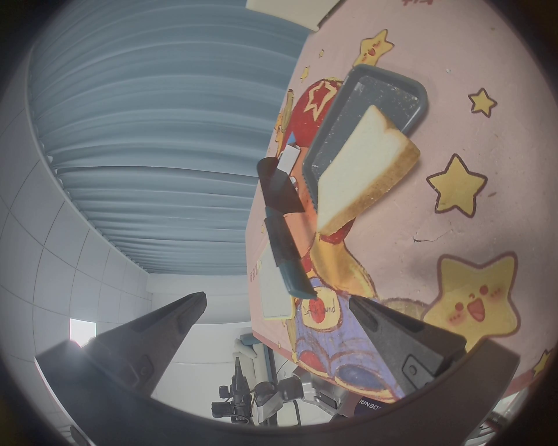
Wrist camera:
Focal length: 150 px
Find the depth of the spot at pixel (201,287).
I'd say 3168 millimeters.

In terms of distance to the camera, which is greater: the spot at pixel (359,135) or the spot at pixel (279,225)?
The spot at pixel (279,225) is the more distant one.

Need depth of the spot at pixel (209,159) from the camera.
963 millimeters from the camera.

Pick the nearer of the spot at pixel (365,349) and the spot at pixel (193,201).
The spot at pixel (365,349).

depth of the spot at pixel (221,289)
I'd estimate 3309 millimeters.

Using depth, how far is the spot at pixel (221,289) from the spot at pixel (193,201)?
~2768 millimeters

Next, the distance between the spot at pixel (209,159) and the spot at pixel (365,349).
It comes to 1180 millimeters.

